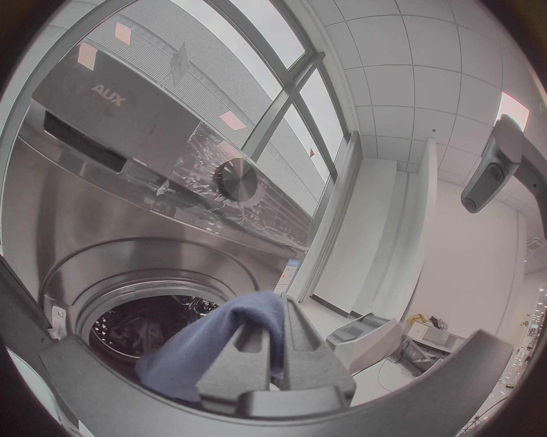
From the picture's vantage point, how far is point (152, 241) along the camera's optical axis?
145mm

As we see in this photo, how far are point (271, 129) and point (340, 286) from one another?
234.1 centimetres

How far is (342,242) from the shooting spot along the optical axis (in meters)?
2.295

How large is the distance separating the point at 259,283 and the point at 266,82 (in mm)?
1502

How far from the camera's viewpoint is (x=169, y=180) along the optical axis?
5.26 inches

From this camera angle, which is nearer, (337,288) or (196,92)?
(196,92)

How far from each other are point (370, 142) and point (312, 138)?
4.792 feet

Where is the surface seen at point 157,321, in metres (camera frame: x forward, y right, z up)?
(0.306, -0.337, -0.306)

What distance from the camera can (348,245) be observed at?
223.6 cm

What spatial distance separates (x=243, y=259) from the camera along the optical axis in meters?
0.250

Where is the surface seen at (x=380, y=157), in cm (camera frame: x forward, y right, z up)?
(234.1, 207.2, 116.2)

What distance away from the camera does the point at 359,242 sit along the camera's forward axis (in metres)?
2.161

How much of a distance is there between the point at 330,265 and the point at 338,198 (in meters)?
1.105

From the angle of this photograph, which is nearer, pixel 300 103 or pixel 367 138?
pixel 300 103

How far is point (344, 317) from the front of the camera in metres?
1.876

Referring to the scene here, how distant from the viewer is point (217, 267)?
224mm

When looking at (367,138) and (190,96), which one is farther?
(367,138)

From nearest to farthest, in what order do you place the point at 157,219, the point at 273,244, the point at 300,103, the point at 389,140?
the point at 157,219 → the point at 273,244 → the point at 300,103 → the point at 389,140

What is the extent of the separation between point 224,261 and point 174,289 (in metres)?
0.089

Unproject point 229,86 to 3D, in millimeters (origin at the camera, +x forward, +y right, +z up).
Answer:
(818, -314, 947)

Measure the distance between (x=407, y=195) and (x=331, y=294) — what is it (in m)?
2.197

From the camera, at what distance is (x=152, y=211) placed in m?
0.134

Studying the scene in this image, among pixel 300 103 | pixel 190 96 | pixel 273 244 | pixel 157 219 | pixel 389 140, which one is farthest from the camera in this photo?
pixel 389 140
